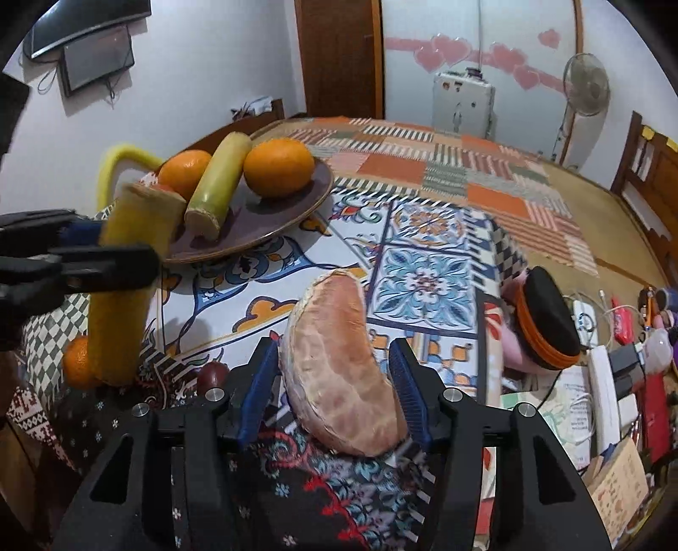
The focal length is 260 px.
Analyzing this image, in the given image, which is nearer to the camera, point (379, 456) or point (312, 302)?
point (379, 456)

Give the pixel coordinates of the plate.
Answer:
(271, 229)

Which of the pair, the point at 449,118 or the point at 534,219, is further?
the point at 449,118

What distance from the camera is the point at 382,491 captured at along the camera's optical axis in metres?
0.084

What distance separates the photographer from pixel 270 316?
0.153 meters

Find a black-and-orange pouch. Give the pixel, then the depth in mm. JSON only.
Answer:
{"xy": [547, 314], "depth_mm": 226}

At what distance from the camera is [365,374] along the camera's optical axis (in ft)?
0.348

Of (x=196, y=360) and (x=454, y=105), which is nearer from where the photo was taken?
(x=196, y=360)

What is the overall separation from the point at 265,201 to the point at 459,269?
0.173 meters

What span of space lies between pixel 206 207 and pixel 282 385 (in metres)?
0.135

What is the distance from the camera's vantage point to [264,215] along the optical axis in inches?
8.33

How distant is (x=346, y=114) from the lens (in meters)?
2.315

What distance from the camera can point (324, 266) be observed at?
0.587ft

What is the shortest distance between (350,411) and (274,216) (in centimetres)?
16.4

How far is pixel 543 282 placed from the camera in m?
0.262

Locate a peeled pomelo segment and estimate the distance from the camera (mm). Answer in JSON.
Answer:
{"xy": [339, 365], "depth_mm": 105}

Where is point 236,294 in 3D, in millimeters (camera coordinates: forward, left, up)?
(166, 63, -9)

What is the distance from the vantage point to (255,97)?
175.4cm

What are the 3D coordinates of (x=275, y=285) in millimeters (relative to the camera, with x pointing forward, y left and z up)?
(170, 37, -2)

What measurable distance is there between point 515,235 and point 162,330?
2.060ft
